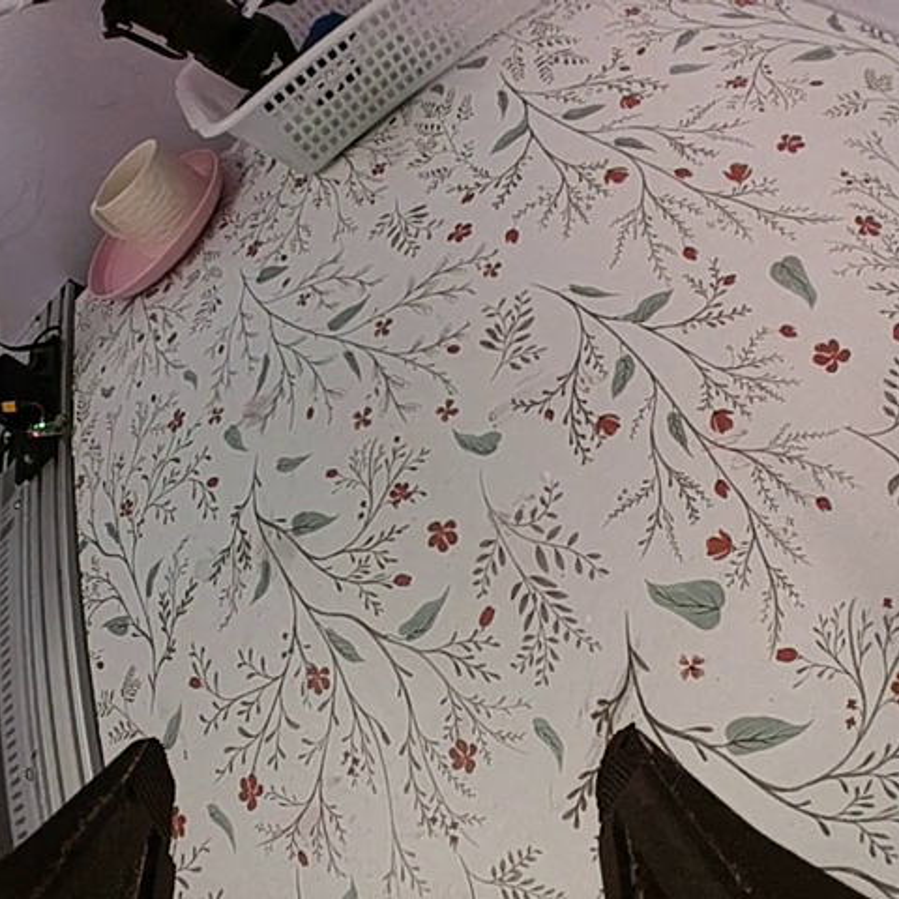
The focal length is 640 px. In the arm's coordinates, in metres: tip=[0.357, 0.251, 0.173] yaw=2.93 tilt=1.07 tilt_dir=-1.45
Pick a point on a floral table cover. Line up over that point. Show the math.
Floral table cover: at (544, 426)
Where the gripper would land: (606, 764)
Error right in the image ≈ -0.008 m
Error up in the image ≈ 0.157 m
Image right, in the arm's axes = (cos(yaw), sin(yaw)) = (cos(2.93), sin(2.93)) = (-0.978, 0.210)
Image up, in the arm's axes = (-sin(yaw), cos(yaw)) = (-0.210, -0.978)
Move = error right × image right + error up × image up = -0.008 × (-0.978, 0.210) + 0.157 × (-0.210, -0.978) = (-0.025, -0.155) m
Target = tip + move = (0.357, 0.251) + (-0.025, -0.155) = (0.332, 0.096) m
Length of the move = √((-0.025)² + (-0.155)²) = 0.157 m
Lined up to begin with (within 0.02 m)? 0.157 ≥ 0.02, so no
